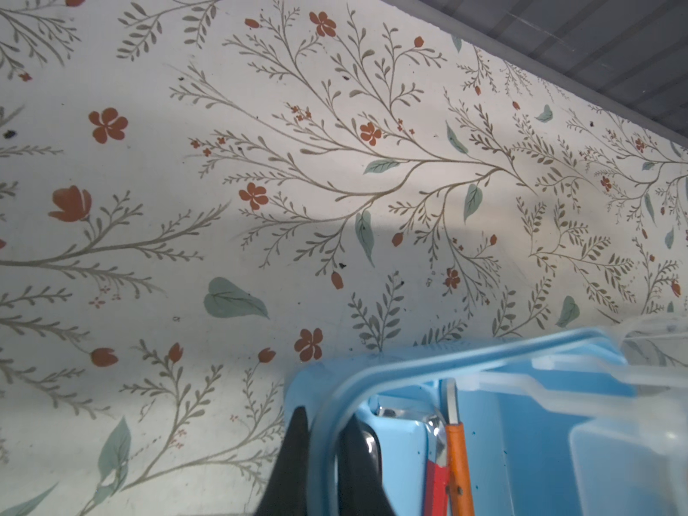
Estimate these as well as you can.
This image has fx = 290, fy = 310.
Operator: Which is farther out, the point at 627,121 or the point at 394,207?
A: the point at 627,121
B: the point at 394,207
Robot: A
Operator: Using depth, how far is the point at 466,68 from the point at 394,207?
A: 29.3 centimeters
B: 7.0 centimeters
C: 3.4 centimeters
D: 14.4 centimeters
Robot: D
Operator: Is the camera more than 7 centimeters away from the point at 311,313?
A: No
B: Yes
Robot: B
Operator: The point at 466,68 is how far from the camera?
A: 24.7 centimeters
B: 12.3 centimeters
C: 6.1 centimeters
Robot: A
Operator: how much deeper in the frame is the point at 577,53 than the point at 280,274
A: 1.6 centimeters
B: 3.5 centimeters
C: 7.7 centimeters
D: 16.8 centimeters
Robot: D
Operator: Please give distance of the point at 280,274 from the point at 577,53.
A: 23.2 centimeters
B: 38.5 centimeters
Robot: B
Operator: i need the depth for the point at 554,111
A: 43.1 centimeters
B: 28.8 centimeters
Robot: B
